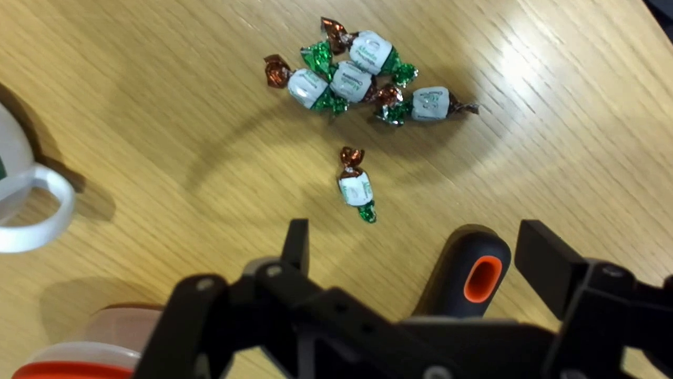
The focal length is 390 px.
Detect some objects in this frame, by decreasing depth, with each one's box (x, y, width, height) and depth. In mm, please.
- plastic container: [12, 307, 149, 72]; 285 mm
- black orange tool handle: [422, 231, 90, 86]; 271 mm
- wrapped candy: [338, 146, 38, 77]; 258 mm
- white mug: [0, 105, 75, 148]; 241 mm
- wrapped candy: [264, 54, 84, 61]; 232 mm
- wrapped candy: [301, 41, 77, 62]; 229 mm
- wrapped candy: [376, 86, 103, 40]; 228 mm
- wrapped candy: [321, 17, 97, 70]; 220 mm

